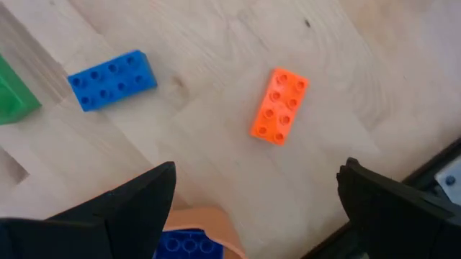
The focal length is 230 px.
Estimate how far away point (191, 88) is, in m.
0.21
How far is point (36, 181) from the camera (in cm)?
21.6
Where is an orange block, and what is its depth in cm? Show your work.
Pixel: (279, 106)
Edge pixels: (266, 140), (292, 72)
Apparent size = √((292 - 266)² + (140 - 72)²) = 73 px
True size ≈ 6.3 cm
Depth = focal length × true size / apparent size = 230 × 6.3 / 73 = 19.8 cm
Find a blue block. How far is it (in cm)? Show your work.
Pixel: (112, 79)
Edge pixels: (76, 95), (149, 67)
Apparent size = √((149 - 76)² + (95 - 67)²) = 78 px
True size ≈ 6.3 cm
Depth = focal length × true size / apparent size = 230 × 6.3 / 78 = 18.6 cm
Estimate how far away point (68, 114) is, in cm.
20.9
